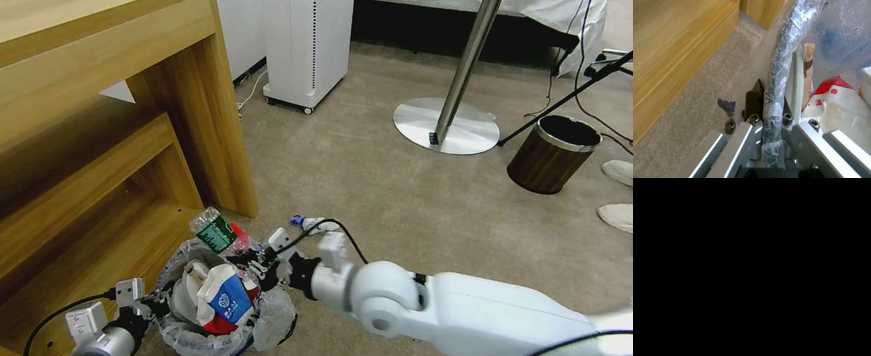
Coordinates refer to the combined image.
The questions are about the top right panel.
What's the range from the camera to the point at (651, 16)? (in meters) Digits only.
0.369
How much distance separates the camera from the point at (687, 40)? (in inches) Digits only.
14.3
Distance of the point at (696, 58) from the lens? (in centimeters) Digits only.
39.1
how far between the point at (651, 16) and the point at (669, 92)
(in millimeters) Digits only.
191
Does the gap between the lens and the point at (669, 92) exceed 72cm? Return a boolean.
false
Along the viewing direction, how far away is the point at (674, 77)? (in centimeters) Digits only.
34.0
